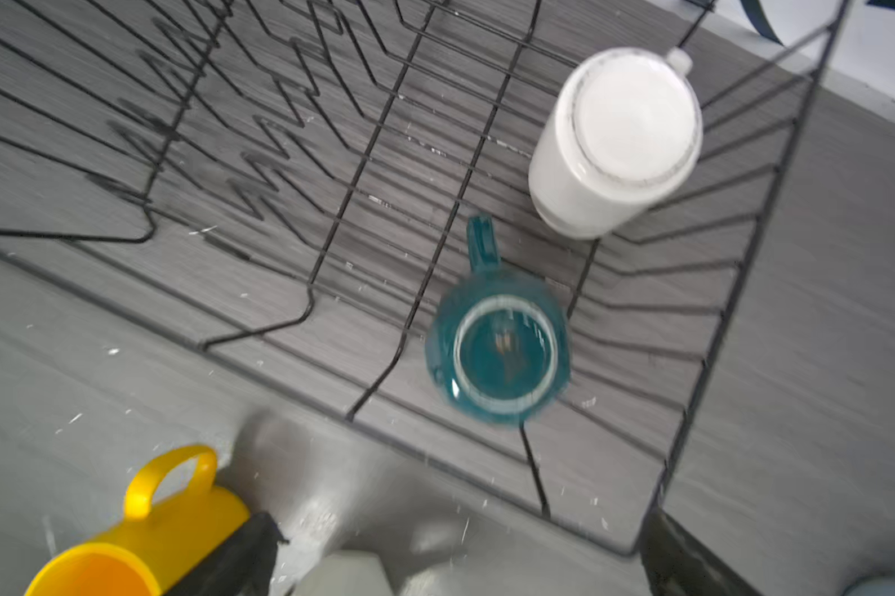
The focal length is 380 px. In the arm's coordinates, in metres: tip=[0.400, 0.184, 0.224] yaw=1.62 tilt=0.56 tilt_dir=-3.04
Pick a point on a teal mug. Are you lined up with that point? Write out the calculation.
Teal mug: pixel (499, 332)
Going straight down, the gripper lands at: (467, 407)
Gap right in the image ≈ 0.016 m
Gap up in the image ≈ 0.049 m
Image right, in the arm's axes = (cos(yaw), sin(yaw)) = (cos(1.62), sin(1.62)) = (-0.049, 0.999)
Image up, in the arm's axes = (-sin(yaw), cos(yaw)) = (-0.999, -0.049)
Move = gap right × image right + gap up × image up = 0.016 × (-0.049, 0.999) + 0.049 × (-0.999, -0.049) = (-0.050, 0.014) m
Goal = tip + move = (0.400, 0.184) + (-0.050, 0.014) = (0.350, 0.198) m
Distance to move = √((-0.050)² + 0.014²) = 0.052 m
Lined up (within 0.02 m)? 0.052 ≥ 0.02, so no
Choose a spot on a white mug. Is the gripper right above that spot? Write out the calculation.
White mug: pixel (615, 154)
Going straight down, the gripper lands at: (467, 407)
Gap right in the image ≈ 0.084 m
Gap up in the image ≈ 0.140 m
Image right, in the arm's axes = (cos(yaw), sin(yaw)) = (cos(1.62), sin(1.62)) = (-0.049, 0.999)
Image up, in the arm's axes = (-sin(yaw), cos(yaw)) = (-0.999, -0.049)
Move = gap right × image right + gap up × image up = 0.084 × (-0.049, 0.999) + 0.140 × (-0.999, -0.049) = (-0.144, 0.077) m
Goal = tip + move = (0.400, 0.184) + (-0.144, 0.077) = (0.256, 0.261) m
Distance to move = √((-0.144)² + 0.077²) = 0.163 m
Lined up (within 0.02 m)? 0.163 ≥ 0.02, so no
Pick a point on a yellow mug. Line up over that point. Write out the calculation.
Yellow mug: pixel (97, 586)
Going straight down, the gripper lands at: (467, 407)
Gap right in the image ≈ -0.234 m
Gap up in the image ≈ -0.096 m
Image right, in the arm's axes = (cos(yaw), sin(yaw)) = (cos(1.62), sin(1.62)) = (-0.049, 0.999)
Image up, in the arm's axes = (-sin(yaw), cos(yaw)) = (-0.999, -0.049)
Move = gap right × image right + gap up × image up = -0.234 × (-0.049, 0.999) + (-0.096) × (-0.999, -0.049) = (0.107, -0.229) m
Goal = tip + move = (0.400, 0.184) + (0.107, -0.229) = (0.507, -0.045) m
Distance to move = √(0.107² + (-0.229)²) = 0.253 m
Lined up before moving (within 0.02 m)? 0.253 ≥ 0.02, so no
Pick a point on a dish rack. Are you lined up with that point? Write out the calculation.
Dish rack: pixel (258, 133)
Going straight down, the gripper lands at: (467, 407)
Gap right in the image ≈ -0.169 m
Gap up in the image ≈ 0.211 m
Image right, in the arm's axes = (cos(yaw), sin(yaw)) = (cos(1.62), sin(1.62)) = (-0.049, 0.999)
Image up, in the arm's axes = (-sin(yaw), cos(yaw)) = (-0.999, -0.049)
Move = gap right × image right + gap up × image up = -0.169 × (-0.049, 0.999) + 0.211 × (-0.999, -0.049) = (-0.203, -0.179) m
Goal = tip + move = (0.400, 0.184) + (-0.203, -0.179) = (0.197, 0.005) m
Distance to move = √((-0.203)² + (-0.179)²) = 0.271 m
Lined up (within 0.02 m)? 0.271 ≥ 0.02, so no
